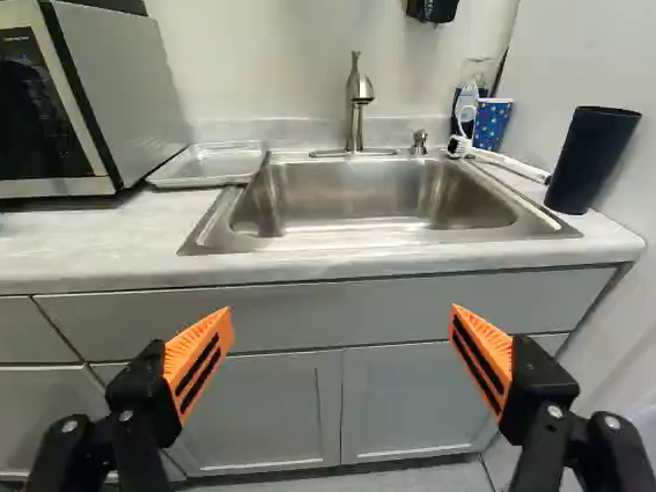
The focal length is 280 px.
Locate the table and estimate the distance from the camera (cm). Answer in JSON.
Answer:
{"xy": [72, 240], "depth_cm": 45.0}

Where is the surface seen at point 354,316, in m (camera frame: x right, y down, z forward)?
(0.045, 0.118, 0.455)

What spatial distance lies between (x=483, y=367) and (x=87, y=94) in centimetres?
64.7

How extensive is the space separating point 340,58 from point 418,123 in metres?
0.29

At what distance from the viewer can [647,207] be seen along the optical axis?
15.49 inches

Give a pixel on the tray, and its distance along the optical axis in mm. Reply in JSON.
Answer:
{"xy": [209, 167], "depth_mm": 707}

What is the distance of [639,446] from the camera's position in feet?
0.27

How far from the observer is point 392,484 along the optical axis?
0.79m

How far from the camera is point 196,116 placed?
0.82m

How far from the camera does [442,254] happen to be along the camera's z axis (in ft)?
1.31

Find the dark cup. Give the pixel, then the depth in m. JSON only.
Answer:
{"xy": [591, 162], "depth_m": 0.423}

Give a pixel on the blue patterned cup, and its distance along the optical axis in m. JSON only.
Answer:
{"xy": [493, 123], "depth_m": 0.697}

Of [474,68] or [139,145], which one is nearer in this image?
[139,145]

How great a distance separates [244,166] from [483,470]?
3.741 feet

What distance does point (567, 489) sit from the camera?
1.856ft

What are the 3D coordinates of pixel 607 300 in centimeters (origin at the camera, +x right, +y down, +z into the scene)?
(52.4, 10.2, 48.1)

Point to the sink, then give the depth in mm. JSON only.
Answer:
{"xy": [362, 205], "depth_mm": 823}

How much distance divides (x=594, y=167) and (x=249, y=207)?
62.0 centimetres

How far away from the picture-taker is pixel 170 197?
57.9 centimetres

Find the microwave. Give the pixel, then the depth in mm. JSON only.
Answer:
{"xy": [142, 89], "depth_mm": 607}

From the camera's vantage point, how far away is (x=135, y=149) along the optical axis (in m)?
0.58

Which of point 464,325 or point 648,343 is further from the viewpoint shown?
point 648,343

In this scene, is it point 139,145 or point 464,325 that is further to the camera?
point 139,145
